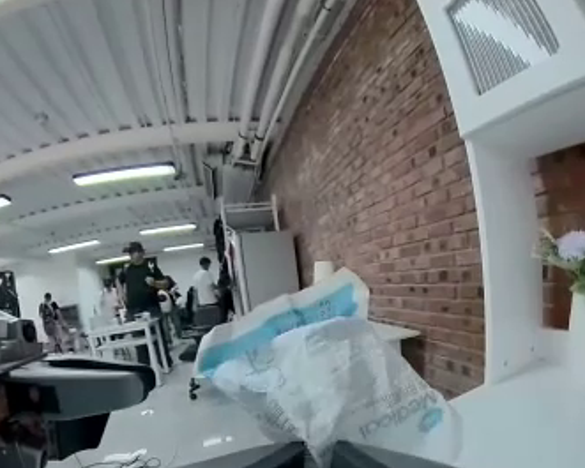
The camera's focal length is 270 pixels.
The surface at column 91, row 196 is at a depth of 410 centimetres.
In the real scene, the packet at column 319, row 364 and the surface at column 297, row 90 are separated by 252 centimetres, point to point.
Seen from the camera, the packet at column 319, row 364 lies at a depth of 10 centimetres.
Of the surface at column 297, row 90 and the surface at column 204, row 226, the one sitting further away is the surface at column 204, row 226.
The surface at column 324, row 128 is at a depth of 192 centimetres.
